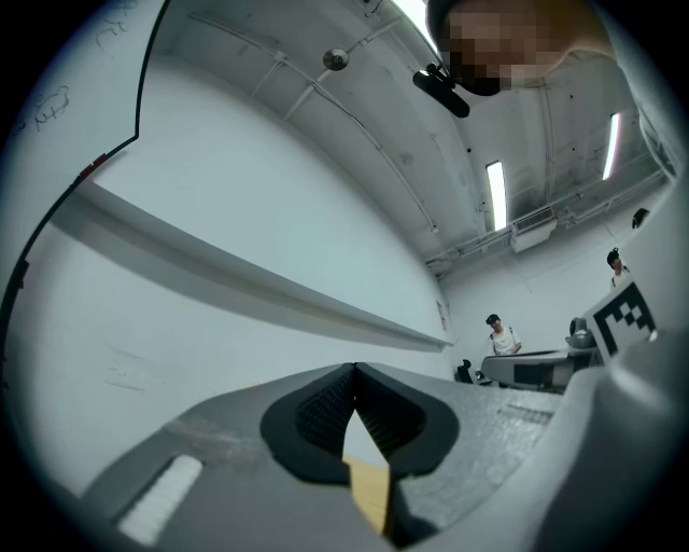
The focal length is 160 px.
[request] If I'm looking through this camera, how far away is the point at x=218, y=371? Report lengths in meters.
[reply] About 0.44 meters
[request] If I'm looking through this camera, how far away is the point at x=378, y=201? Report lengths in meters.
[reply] About 2.05 meters
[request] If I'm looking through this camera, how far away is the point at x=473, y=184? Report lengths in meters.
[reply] About 1.77 meters
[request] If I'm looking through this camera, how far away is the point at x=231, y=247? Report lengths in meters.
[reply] About 0.51 meters
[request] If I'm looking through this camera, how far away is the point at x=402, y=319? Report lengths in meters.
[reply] About 1.31 meters
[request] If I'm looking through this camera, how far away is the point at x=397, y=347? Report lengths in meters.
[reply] About 1.42 meters
